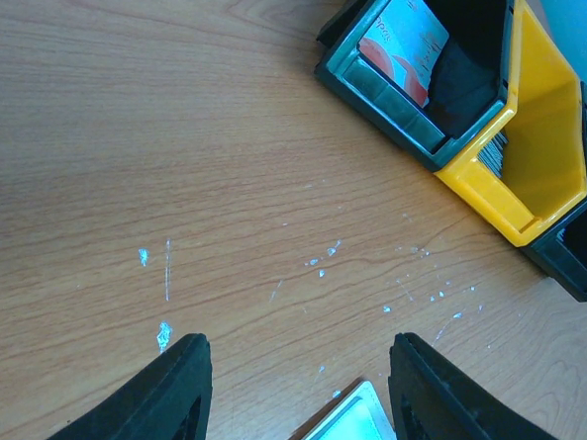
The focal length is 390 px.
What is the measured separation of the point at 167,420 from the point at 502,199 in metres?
0.306

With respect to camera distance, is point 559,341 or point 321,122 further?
point 559,341

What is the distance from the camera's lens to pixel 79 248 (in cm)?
16.9

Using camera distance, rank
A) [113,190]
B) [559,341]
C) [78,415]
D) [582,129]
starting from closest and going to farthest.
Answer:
[78,415], [113,190], [582,129], [559,341]

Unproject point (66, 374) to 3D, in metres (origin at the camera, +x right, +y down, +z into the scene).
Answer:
(-0.092, 0.063, 0.156)

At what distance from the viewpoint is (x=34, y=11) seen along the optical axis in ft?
0.589

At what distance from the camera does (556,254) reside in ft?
1.114

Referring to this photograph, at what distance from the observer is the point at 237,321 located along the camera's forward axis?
203 millimetres

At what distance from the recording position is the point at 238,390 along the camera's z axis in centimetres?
19.5

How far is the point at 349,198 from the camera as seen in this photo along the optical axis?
0.888 feet

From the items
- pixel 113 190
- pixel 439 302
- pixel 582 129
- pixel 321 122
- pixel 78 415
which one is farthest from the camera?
pixel 582 129

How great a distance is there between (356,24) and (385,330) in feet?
0.650

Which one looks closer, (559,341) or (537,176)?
(537,176)

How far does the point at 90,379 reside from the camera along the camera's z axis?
161 mm

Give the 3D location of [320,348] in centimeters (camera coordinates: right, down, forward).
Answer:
(1.6, 7.6, 22.9)

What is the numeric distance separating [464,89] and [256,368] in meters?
0.248

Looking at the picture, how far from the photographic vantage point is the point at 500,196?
303 millimetres

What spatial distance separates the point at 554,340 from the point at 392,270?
0.801ft

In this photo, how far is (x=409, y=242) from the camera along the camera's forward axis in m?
0.297

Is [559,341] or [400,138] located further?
[559,341]

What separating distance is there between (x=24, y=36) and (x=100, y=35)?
0.034 meters

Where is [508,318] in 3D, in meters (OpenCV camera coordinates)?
(0.197, 0.091, 0.353)

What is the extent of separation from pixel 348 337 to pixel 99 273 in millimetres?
149
